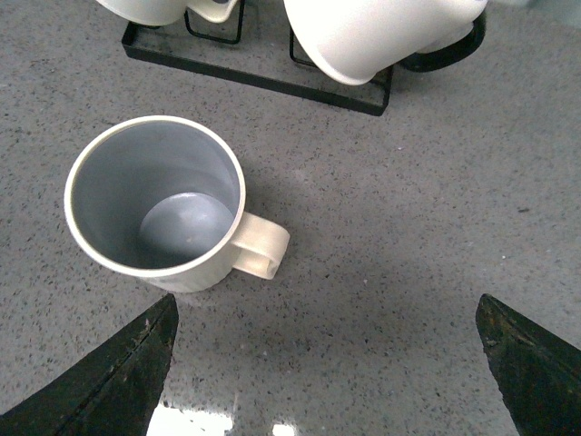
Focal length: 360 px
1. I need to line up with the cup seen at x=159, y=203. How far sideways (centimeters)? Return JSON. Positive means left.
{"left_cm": 10.6}
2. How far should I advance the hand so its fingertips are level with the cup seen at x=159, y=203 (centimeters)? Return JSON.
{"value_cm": 16.2}
